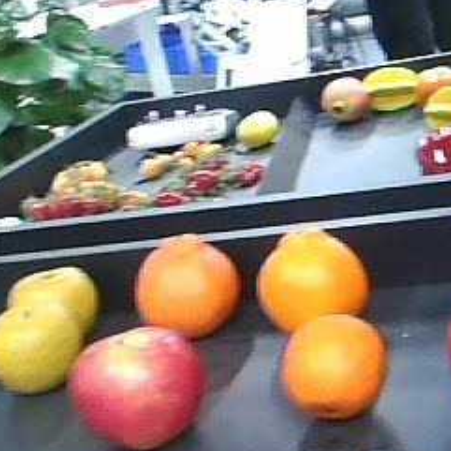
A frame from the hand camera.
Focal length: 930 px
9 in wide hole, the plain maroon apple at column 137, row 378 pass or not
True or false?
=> true
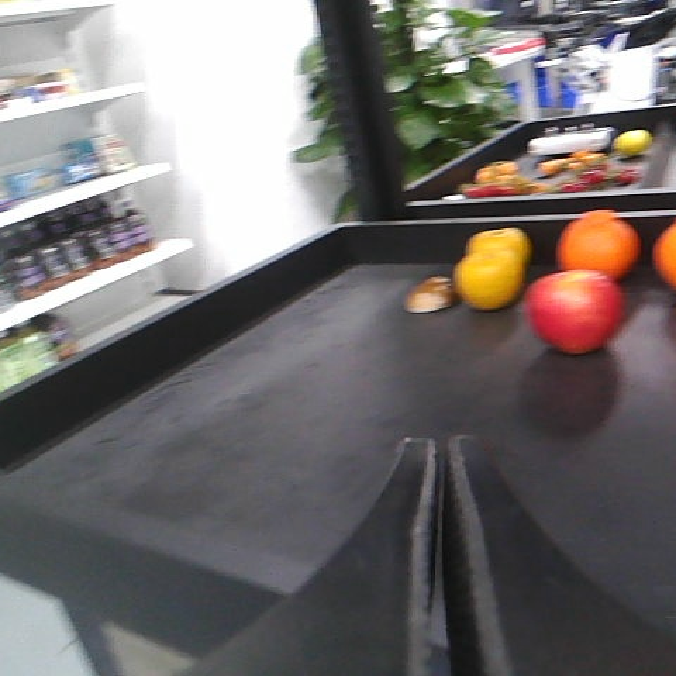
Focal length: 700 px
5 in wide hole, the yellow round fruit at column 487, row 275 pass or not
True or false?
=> true
